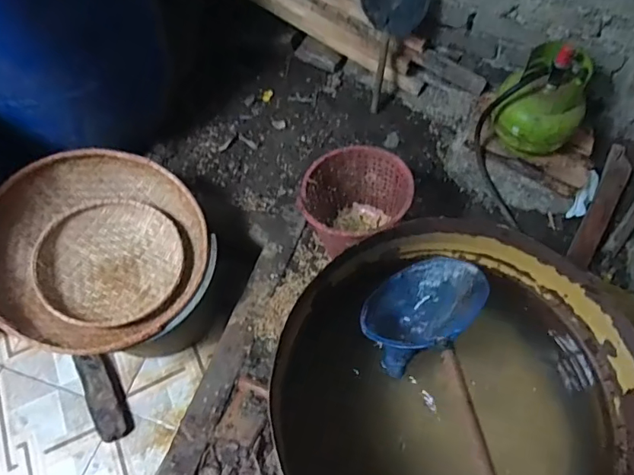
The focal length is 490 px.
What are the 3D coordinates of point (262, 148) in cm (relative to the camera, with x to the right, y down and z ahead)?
(-18.5, -30.4, 169.4)

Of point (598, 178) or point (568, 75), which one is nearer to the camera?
point (568, 75)

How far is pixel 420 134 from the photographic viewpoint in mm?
1692

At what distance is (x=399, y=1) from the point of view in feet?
5.026

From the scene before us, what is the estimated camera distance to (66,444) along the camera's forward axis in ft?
4.632

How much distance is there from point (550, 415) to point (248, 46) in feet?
5.063

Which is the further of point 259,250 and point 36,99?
point 259,250

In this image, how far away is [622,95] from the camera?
148.2cm

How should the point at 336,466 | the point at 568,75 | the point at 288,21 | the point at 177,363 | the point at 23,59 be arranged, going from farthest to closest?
the point at 288,21
the point at 177,363
the point at 568,75
the point at 23,59
the point at 336,466

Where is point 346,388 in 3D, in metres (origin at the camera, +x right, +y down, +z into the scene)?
(0.060, 0.304, 0.963)

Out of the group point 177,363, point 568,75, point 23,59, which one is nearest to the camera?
point 23,59

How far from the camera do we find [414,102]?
177.8 cm

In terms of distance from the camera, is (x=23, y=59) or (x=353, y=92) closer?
(x=23, y=59)

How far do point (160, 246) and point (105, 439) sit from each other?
0.564 metres

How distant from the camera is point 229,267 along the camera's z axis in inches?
60.96

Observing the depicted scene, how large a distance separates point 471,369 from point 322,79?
123.9 centimetres

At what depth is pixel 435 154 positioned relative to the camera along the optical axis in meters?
1.641

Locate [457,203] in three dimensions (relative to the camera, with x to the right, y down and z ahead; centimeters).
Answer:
(46.9, -11.2, 159.4)

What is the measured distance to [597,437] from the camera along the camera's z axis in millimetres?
812

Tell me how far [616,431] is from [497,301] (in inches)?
11.75

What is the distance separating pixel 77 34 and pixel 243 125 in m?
0.617

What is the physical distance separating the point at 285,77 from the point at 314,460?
1.384 m

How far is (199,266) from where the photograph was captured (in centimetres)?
133.4
